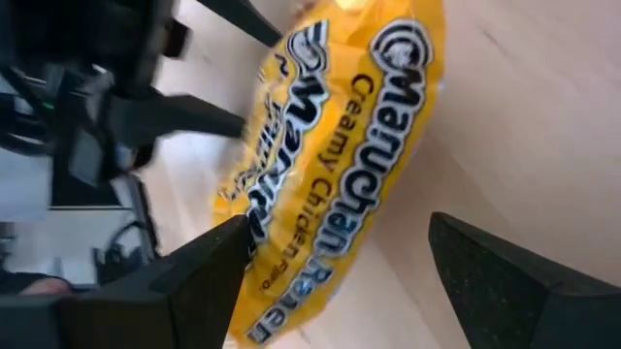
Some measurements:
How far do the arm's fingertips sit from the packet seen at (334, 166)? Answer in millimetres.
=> roughly 29mm
